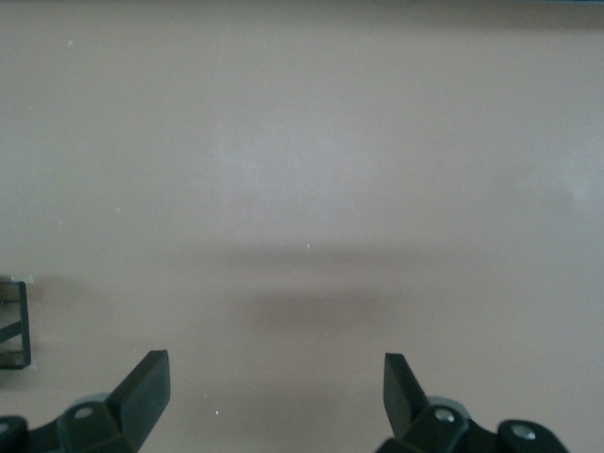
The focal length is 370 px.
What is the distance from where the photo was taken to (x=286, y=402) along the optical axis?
57.0 centimetres

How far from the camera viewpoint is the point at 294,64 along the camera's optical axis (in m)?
0.53

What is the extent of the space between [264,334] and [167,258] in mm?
187

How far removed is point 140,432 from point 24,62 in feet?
2.00

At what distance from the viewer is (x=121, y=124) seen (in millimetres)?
530

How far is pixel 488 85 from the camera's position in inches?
21.17

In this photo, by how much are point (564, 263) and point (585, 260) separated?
0.108ft

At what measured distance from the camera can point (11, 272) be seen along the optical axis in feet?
1.79

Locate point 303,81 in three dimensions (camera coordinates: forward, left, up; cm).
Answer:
(53.1, 0.1, 21.4)

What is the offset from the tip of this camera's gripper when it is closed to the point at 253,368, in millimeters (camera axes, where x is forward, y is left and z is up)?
(401, 68, -158)

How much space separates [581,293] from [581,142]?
9.18 inches

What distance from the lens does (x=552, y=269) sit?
0.56m

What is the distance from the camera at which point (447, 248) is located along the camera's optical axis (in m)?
0.56

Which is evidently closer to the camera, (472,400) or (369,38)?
(369,38)

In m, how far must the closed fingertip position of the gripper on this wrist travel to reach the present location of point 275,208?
0.39

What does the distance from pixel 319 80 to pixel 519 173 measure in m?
0.33

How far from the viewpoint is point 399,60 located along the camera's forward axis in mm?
532

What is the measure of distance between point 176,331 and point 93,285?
14.3 cm

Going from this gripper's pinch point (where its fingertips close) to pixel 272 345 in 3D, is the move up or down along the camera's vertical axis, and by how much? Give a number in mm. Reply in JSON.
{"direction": "down", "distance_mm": 122}

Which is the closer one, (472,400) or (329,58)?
(329,58)

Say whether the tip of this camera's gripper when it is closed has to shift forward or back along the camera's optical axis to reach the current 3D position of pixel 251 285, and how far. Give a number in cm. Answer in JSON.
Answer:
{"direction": "forward", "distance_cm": 39.0}

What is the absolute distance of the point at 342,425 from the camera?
0.57 metres

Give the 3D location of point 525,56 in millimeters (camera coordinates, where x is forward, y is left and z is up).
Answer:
(536, -327, 255)

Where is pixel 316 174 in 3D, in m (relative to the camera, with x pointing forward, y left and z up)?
(0.542, -0.018, 0.080)
